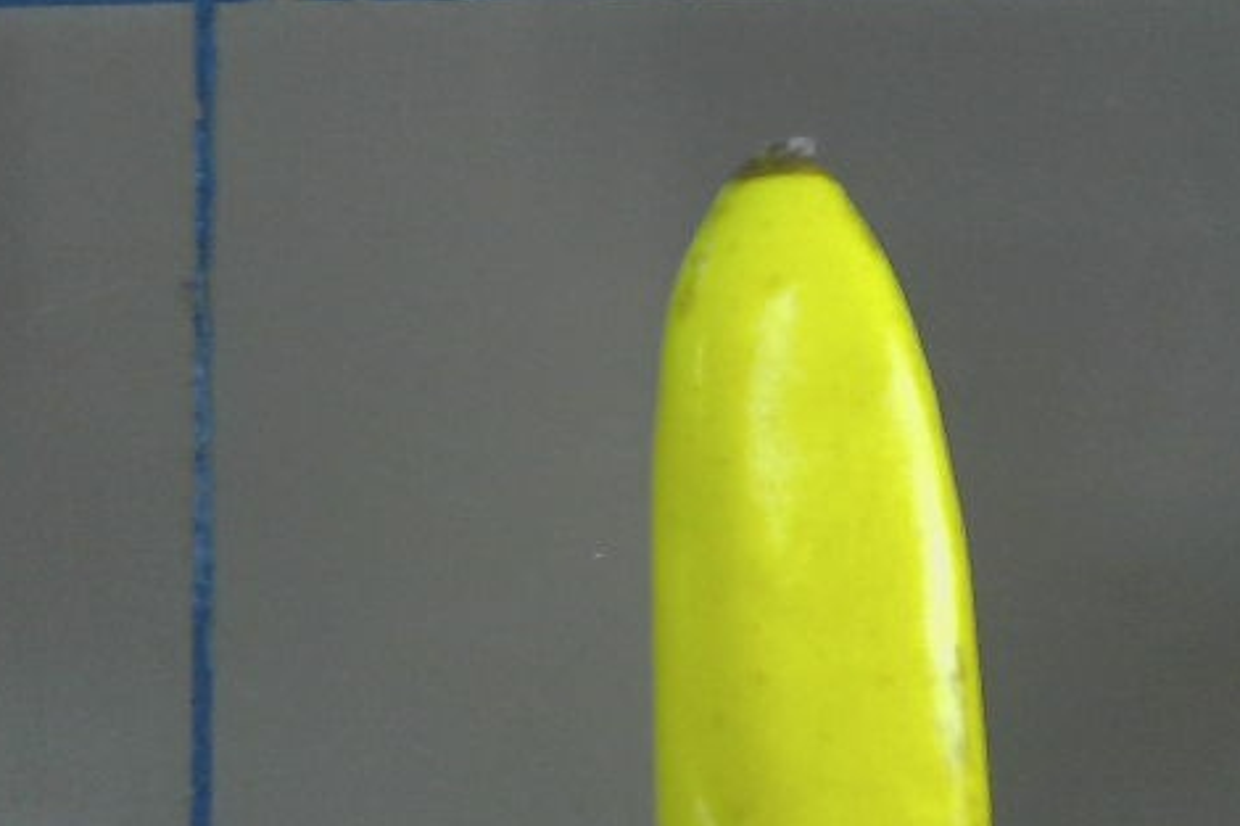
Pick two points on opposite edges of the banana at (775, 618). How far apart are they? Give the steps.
Real size ≈ 3.6 cm
Edge pixels: (656, 620), (975, 616)
Size in the image = √((975 − 656)² + (620 − 616)²) = 319 px
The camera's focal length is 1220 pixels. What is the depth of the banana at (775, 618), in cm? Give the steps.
Distance = focal length × real size ÷ size in the image = 1220 × 3.6 ÷ 319 = 13.8 cm
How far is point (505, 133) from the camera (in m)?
0.428
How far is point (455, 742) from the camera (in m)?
0.455
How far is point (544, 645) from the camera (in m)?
0.442
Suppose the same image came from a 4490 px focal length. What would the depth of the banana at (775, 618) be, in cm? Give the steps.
Distance = focal length × real size ÷ size in the image = 4490 × 3.6 ÷ 319 = 50.7 cm
